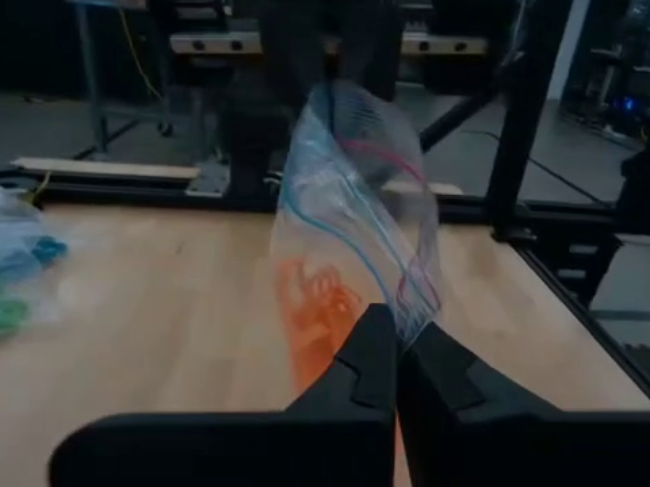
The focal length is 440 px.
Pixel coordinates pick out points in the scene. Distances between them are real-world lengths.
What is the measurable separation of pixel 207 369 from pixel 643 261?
8.857ft

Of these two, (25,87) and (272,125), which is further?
(25,87)

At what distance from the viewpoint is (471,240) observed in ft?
1.926

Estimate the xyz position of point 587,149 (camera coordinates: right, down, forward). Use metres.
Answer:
(2.728, -0.981, 4.353)

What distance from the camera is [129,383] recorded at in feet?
1.055

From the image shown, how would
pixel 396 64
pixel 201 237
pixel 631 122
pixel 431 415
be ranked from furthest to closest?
pixel 631 122 > pixel 201 237 > pixel 396 64 > pixel 431 415

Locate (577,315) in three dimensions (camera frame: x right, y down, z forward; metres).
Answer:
(0.262, 0.075, 0.434)

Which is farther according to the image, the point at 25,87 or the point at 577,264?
the point at 25,87

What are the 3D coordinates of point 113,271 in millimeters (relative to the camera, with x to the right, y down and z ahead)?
(-212, 28, 455)

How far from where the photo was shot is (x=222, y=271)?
1.548 ft

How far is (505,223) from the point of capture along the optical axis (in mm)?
624

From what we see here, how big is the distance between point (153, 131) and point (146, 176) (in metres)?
3.153

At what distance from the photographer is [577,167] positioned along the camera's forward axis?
372.6 centimetres

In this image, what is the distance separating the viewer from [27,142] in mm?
3134

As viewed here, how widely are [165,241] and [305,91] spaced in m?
0.364

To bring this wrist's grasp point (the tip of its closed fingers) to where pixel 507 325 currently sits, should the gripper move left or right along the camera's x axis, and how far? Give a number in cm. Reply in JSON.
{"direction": "right", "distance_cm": 15.9}

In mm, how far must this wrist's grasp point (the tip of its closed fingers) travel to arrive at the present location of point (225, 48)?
194

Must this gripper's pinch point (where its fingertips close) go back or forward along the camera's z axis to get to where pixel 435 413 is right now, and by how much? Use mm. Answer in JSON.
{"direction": "back", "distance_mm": 40}

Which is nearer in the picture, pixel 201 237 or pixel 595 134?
pixel 201 237

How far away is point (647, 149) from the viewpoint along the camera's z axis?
0.623 metres

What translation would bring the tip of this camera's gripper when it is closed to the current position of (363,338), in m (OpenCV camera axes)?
(-0.011, -0.002, -0.024)

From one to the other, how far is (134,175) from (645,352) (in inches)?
71.18

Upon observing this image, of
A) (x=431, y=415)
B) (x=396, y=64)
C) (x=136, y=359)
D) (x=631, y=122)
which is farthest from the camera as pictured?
(x=631, y=122)

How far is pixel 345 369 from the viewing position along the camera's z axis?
0.071 metres

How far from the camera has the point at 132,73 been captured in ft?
12.445

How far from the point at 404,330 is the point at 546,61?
0.573 metres

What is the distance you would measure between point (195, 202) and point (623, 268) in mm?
2368
